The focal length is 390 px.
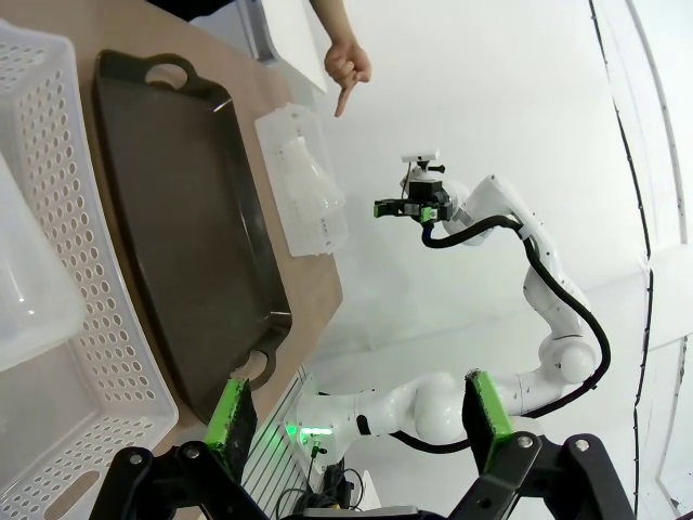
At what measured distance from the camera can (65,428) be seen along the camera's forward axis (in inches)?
8.57

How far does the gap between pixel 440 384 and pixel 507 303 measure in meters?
1.085

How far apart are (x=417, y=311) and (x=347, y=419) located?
97.7 cm

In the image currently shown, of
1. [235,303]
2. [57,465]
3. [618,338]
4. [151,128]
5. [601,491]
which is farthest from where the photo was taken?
[618,338]

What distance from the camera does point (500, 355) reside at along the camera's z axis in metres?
1.898

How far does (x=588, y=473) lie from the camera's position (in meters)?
0.072

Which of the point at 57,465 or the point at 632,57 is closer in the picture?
the point at 57,465

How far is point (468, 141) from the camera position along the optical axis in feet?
5.186

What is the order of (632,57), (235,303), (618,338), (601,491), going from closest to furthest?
1. (601,491)
2. (235,303)
3. (632,57)
4. (618,338)

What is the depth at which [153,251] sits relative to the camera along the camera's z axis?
362 millimetres

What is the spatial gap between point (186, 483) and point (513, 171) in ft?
5.809

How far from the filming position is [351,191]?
170.1 cm

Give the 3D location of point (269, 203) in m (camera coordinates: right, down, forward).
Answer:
(-0.136, -0.110, 0.680)

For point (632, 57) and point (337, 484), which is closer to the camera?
point (337, 484)

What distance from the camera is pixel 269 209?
681 mm

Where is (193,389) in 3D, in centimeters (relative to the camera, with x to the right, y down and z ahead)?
(-15.9, 12.9, 37.3)

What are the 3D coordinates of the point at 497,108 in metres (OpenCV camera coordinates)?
(0.653, -0.675, 1.517)

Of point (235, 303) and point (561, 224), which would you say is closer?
point (235, 303)

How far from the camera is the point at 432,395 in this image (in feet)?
2.829

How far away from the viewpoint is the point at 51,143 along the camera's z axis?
0.206 metres

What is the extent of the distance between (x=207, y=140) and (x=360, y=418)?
2.499 feet

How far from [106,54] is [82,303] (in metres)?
0.260

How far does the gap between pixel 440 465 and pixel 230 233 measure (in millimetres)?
1995
